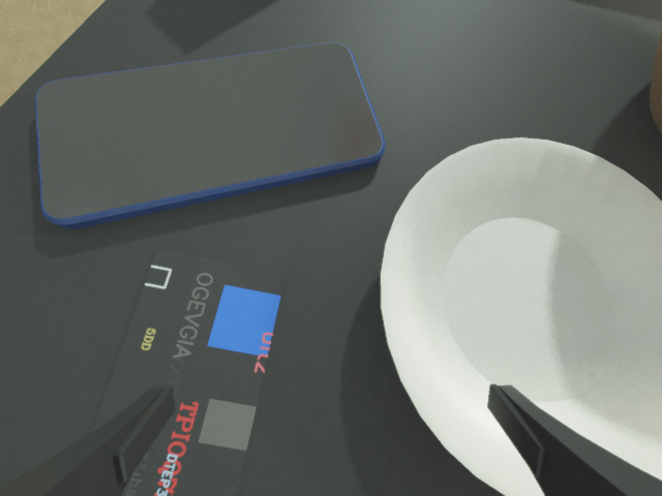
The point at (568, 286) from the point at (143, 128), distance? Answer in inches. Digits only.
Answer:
7.8
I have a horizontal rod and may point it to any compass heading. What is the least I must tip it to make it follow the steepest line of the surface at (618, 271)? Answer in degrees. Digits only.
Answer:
30
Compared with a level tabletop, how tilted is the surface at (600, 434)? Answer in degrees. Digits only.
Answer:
31
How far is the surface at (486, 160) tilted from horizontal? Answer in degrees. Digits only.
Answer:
31
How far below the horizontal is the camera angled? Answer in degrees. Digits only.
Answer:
74
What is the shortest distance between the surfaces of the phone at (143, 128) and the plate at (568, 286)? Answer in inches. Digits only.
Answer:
1.0
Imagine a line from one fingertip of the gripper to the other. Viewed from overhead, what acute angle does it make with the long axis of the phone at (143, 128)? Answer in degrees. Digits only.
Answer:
15
